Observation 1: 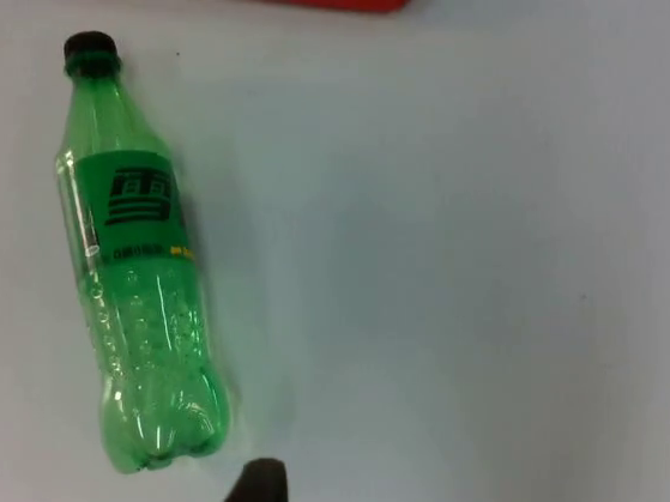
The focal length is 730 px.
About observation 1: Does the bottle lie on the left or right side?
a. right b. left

b

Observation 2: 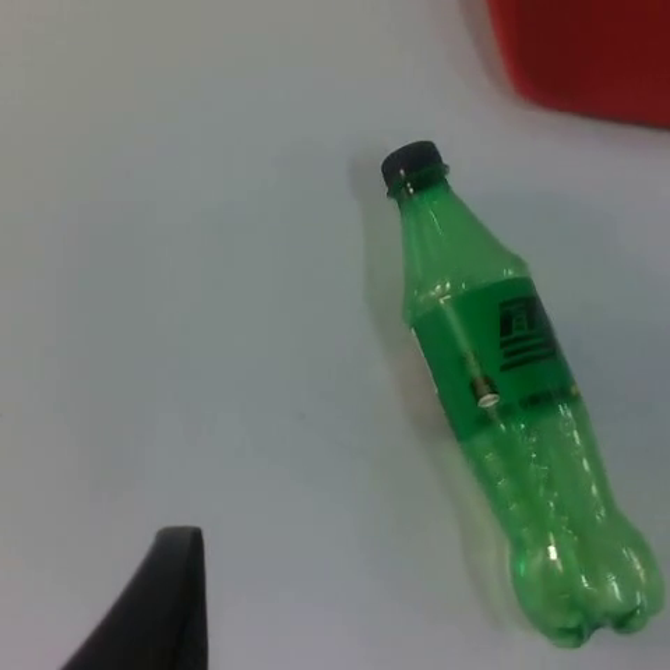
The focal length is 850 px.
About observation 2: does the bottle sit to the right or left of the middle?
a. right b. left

a

